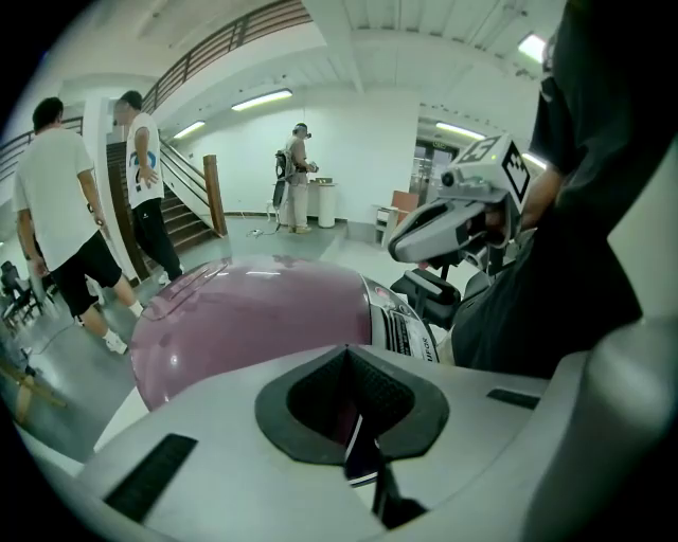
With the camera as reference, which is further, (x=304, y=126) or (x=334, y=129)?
(x=334, y=129)

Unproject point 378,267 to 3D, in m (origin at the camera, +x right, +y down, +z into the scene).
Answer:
(0.507, -0.018, 2.248)

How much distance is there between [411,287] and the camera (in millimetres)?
1083

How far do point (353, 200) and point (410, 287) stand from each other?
2254 mm

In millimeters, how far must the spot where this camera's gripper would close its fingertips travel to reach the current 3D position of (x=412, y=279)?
865

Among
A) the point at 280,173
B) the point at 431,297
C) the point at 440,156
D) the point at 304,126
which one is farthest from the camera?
the point at 440,156

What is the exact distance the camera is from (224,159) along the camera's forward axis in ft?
8.920

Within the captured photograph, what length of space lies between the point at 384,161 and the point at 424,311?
2.576m

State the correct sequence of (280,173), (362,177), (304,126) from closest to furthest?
(304,126)
(280,173)
(362,177)

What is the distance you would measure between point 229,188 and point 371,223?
338.5cm

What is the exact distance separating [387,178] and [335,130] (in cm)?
124.0

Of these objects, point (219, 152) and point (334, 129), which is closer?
point (334, 129)

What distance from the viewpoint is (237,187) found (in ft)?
9.958

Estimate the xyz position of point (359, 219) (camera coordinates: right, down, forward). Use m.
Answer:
(0.316, -0.945, 2.992)

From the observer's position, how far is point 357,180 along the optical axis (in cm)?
263.4

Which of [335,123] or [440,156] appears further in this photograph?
[440,156]

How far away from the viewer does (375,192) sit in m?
2.686

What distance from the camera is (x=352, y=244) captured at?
287.7 cm

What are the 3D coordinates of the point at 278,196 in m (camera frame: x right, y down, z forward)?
(-1.011, -1.124, 2.255)

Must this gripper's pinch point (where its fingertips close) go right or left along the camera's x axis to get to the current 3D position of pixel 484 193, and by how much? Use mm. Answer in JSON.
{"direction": "right", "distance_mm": 135}

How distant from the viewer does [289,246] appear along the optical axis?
2.050 m

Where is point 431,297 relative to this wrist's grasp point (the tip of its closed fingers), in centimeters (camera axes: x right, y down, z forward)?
(58.2, 14.4, 86.9)

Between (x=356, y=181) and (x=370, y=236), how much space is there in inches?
41.35

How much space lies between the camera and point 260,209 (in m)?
3.228

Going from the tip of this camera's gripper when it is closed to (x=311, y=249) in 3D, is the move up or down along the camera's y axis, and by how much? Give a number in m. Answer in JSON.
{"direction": "up", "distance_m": 0.298}

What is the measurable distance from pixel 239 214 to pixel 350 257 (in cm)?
299.1

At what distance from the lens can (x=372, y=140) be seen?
7.349 feet
